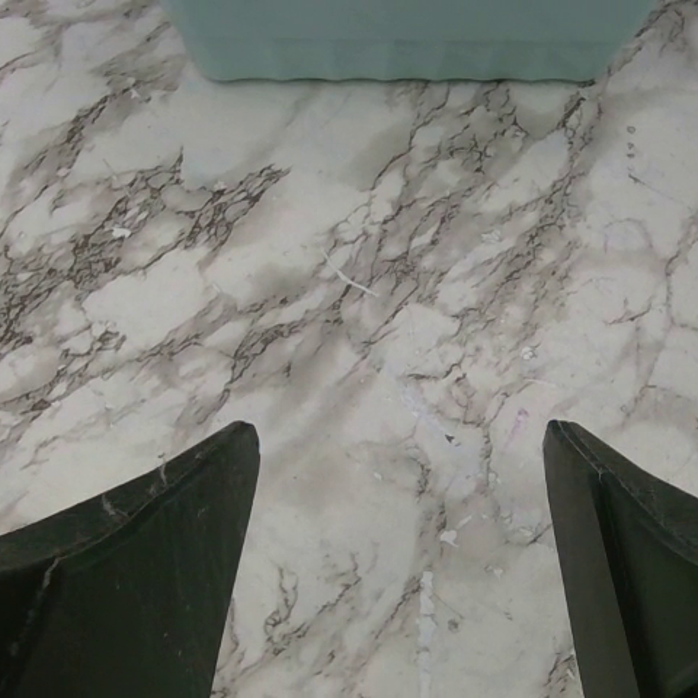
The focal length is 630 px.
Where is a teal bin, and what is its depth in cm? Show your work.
Pixel: (272, 39)
Edge pixels: (185, 40), (626, 40)
Size in the image = 626 - 185 = 441 px
True size ≈ 23.6 cm
Distance = focal length × true size / size in the image = 630 × 23.6 / 441 = 33.7 cm
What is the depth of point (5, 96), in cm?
33.4
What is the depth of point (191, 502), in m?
0.10
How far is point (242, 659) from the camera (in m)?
0.27
